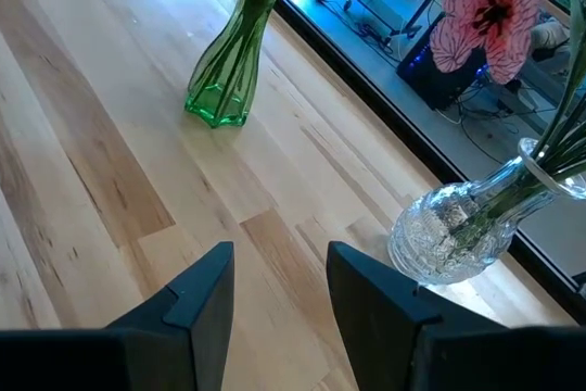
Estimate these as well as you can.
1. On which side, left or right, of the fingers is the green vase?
left
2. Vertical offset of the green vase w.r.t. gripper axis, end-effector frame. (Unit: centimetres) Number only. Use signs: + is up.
4.8
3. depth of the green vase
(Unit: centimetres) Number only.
29.3
